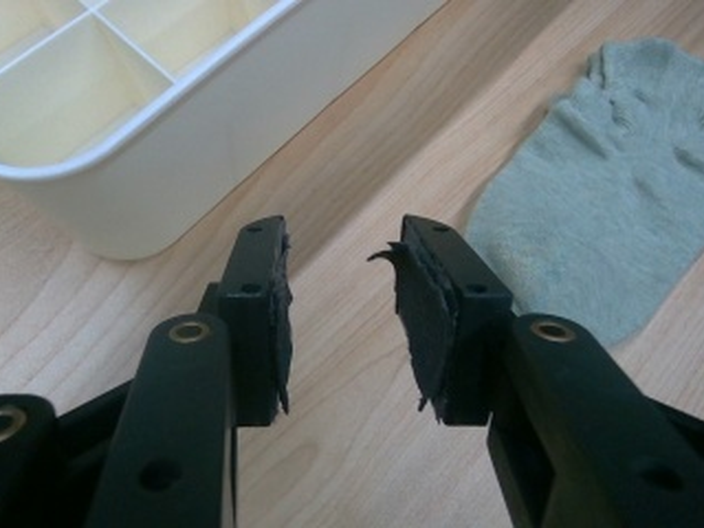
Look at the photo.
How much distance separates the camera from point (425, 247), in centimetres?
10.0 cm
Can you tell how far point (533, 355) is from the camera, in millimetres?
72 mm
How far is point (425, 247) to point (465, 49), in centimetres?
16.4 cm
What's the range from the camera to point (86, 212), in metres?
0.123 m
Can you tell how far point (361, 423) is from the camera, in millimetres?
167 mm
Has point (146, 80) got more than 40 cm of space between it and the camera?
No
